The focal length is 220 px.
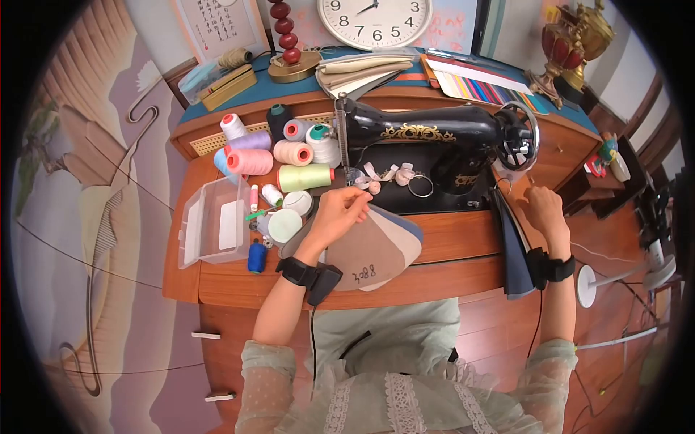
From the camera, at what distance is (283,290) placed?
31.4 centimetres

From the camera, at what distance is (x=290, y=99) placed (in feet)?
1.420

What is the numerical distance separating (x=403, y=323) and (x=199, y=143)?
789 millimetres

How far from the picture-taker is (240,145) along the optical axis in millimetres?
412

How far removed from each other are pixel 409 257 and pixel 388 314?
0.302 meters

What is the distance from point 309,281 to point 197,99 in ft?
2.099

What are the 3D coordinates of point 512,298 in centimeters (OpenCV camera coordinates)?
(29.2, 13.6, 31.1)

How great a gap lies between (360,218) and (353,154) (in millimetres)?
112

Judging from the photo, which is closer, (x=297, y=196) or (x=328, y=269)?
(x=328, y=269)

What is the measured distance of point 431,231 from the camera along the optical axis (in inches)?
15.63

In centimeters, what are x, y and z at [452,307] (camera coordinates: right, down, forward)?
(28.6, 24.0, 55.8)

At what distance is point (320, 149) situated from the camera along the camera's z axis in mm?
406

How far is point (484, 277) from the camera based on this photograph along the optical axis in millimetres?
360

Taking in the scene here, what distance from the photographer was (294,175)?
0.405 m

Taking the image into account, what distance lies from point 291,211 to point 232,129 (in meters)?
0.249

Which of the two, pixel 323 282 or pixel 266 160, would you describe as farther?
pixel 266 160

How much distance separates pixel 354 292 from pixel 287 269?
0.118m

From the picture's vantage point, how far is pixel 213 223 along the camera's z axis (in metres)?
0.427

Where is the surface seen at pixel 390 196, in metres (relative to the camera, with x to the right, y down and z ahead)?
(0.086, -0.061, 0.497)

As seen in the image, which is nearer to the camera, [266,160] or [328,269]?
[328,269]

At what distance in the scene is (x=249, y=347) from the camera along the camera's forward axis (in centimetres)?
27.7
